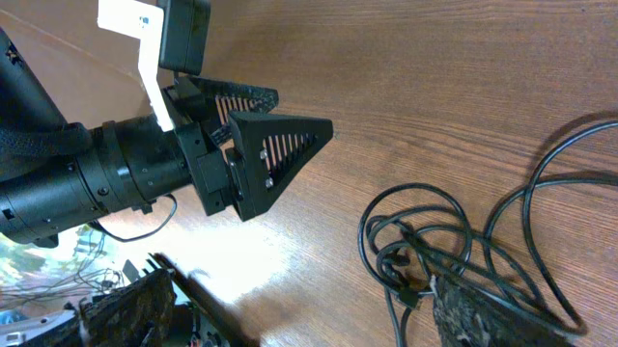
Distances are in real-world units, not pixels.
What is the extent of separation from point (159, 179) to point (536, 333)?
7.69 inches

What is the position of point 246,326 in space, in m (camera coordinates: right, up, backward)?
(-0.085, -0.218, -0.444)

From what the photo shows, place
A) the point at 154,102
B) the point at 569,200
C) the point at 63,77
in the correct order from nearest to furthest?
1. the point at 154,102
2. the point at 569,200
3. the point at 63,77

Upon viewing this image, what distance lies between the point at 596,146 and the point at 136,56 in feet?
3.049

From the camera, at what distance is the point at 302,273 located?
41.2cm

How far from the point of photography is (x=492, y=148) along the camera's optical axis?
1.038ft

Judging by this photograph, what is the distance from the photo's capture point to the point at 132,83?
2.720 feet

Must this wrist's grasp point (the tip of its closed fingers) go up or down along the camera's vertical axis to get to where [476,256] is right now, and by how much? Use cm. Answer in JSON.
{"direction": "down", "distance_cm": 4.6}

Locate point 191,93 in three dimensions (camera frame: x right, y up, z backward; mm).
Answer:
(-80, 55, -217)

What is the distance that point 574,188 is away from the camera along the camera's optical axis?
27.0cm

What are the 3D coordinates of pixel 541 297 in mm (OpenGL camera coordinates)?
(200, -106, -264)

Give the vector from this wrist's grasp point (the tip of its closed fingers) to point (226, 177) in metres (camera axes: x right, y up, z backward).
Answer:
(-0.049, 0.032, -0.100)

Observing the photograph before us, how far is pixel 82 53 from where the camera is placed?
733 millimetres

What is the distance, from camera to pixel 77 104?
75.4 cm

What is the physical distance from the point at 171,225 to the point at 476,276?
1.764 feet

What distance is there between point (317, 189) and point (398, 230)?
5.03 inches

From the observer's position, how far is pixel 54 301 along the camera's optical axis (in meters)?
2.176

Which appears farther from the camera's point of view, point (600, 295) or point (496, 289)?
point (496, 289)

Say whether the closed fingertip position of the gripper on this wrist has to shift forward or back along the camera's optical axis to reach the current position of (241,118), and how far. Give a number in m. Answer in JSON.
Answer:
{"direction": "forward", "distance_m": 0.083}

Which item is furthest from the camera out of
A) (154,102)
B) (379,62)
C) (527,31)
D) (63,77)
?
(63,77)

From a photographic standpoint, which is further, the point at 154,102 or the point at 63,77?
the point at 63,77

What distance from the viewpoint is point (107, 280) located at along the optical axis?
2117mm

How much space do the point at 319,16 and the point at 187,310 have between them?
0.512 m

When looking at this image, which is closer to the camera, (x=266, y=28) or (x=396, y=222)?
(x=396, y=222)

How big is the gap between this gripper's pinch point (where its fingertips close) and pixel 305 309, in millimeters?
330

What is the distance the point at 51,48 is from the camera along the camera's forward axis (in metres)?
0.692

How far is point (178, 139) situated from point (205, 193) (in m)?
0.036
